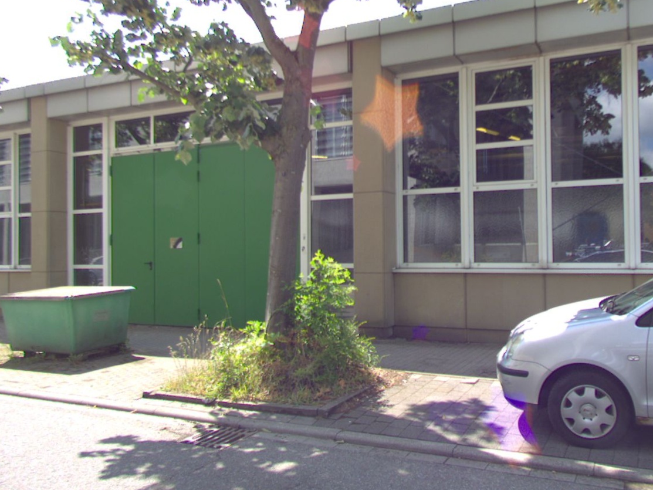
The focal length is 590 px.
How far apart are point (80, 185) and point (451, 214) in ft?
29.0

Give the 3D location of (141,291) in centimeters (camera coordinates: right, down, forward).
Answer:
(-365, 90, 1207)

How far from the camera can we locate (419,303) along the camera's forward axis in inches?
355

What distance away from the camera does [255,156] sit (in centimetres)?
1078

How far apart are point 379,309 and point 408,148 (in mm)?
2669

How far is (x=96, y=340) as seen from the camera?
857cm

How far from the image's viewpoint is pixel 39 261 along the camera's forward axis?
42.2 feet

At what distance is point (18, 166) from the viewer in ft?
46.3

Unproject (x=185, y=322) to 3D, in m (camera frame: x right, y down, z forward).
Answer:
(-2.67, 1.44, 11.53)

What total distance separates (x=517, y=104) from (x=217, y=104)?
14.9 feet

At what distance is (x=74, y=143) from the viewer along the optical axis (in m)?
13.6

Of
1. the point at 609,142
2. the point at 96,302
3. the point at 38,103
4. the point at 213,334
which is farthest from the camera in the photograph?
the point at 609,142

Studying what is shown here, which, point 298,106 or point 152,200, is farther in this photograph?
point 152,200

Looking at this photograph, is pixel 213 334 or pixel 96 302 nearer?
pixel 96 302

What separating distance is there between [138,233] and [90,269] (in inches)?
61.0

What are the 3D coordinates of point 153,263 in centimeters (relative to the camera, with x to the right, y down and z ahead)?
(-339, 35, 1194)

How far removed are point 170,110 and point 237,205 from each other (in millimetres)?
2496

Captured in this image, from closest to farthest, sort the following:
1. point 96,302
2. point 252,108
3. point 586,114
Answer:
1. point 252,108
2. point 96,302
3. point 586,114

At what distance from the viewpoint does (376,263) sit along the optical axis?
9005mm

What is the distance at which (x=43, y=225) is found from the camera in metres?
12.8

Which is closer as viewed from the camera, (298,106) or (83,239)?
(298,106)

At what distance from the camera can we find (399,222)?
9.36 metres

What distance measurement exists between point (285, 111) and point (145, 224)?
6521mm
